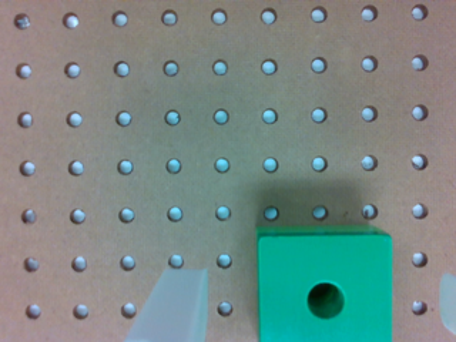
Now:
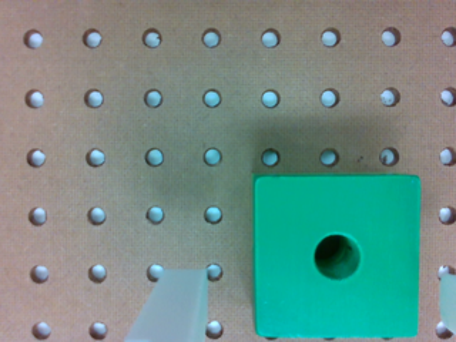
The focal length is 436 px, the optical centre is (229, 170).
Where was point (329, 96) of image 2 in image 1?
[319, 161]
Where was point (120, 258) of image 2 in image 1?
[147, 298]
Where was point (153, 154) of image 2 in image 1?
[173, 211]
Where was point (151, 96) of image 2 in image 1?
[172, 163]
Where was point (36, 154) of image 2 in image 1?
[78, 213]
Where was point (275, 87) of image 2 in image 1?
[274, 155]
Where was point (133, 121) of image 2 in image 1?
[157, 185]
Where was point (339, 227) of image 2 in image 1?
[328, 276]
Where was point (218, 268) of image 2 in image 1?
[229, 305]
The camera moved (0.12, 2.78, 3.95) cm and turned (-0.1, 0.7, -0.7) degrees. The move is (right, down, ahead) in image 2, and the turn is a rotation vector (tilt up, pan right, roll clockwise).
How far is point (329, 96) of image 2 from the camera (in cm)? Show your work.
Match in image 1: (319, 161)
Lens distortion: small
With the camera's turn undone = (319, 161) rotated by (0.1, -0.7, 0.7) degrees = (314, 161)
Parallax in y = 161 - 96 = 65 px
Pixels from centre = 161 - 170 = -9 px
Depth = (focal length · move down - pixels from centre · move ahead) / parallax = (436 · 2.78 - (-9) · 3.95) / 65 = (1212.08 - (-35.55)) / 65 = 1247.63 / 65 = 19.2 cm
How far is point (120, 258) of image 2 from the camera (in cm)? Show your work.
Match in image 1: (147, 298)
Lens distortion: small
With the camera's turn undone = (147, 298) rotated by (0.1, -0.7, 0.7) degrees = (140, 296)
Parallax in y = 296 - 258 = 38 px
Pixels from centre = 296 - 170 = 126 px
Depth = (focal length · move down - pixels from centre · move ahead) / parallax = (436 · 2.78 - 126 · 3.95) / 38 = (1212.08 - 497.7) / 38 = 714.38 / 38 = 18.8 cm
